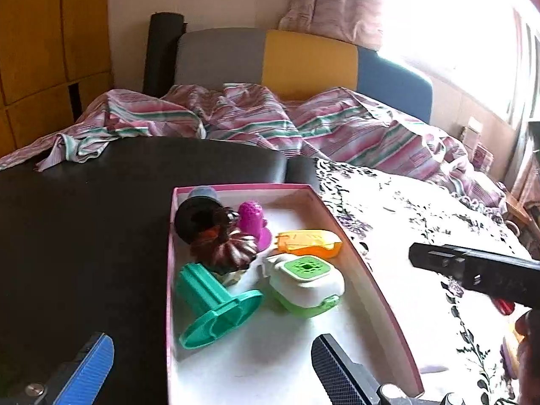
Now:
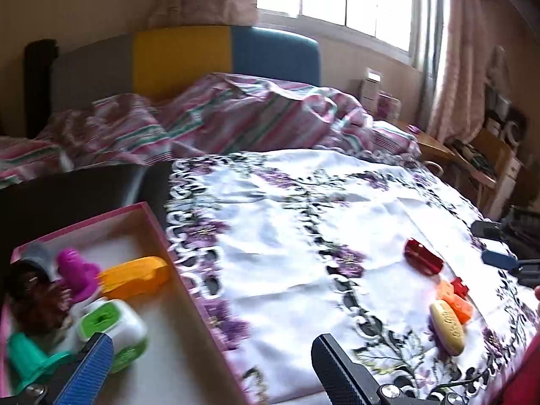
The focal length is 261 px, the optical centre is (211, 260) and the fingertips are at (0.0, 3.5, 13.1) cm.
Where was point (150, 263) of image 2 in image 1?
[328, 236]
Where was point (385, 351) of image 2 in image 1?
[474, 358]
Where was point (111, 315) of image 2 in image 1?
[318, 266]
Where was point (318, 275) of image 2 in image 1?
[435, 286]
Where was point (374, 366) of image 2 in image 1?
[467, 366]
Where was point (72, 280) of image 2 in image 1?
[255, 230]
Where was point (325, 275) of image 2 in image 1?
[439, 287]
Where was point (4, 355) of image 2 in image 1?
[172, 282]
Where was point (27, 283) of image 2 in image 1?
[222, 217]
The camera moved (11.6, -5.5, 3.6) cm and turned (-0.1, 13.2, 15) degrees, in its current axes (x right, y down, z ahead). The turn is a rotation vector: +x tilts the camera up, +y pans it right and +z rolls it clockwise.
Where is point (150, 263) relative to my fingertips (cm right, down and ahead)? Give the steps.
Same point in image 1: (328, 236)
Lens distortion: too large to triangulate
Depth by eye: about 25.3 cm
Right of the camera = (x - centre x) * depth / focal length = (150 - 211) * 25.3 / 261 = -5.9 cm
Down from the camera = (y - centre y) * depth / focal length = (263 - 260) * 25.3 / 261 = 0.3 cm
From the fingertips = (right, down, depth) - fingertips = (-5.9, 0.3, 25.3) - (0.0, 3.5, 13.1) = (-5.9, -3.2, 12.2) cm
Would the fingertips close on that exact spot? no
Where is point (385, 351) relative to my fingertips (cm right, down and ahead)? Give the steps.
Same point in image 1: (474, 358)
Lens distortion: too large to triangulate
Depth by eye: about 20.9 cm
Right of the camera: about 17.6 cm
Down from the camera: about 9.2 cm
From the fingertips = (right, down, depth) - fingertips = (17.6, 9.2, 20.9) - (0.0, 3.5, 13.1) = (17.6, 5.7, 7.8) cm
Would the fingertips close on that exact spot? no
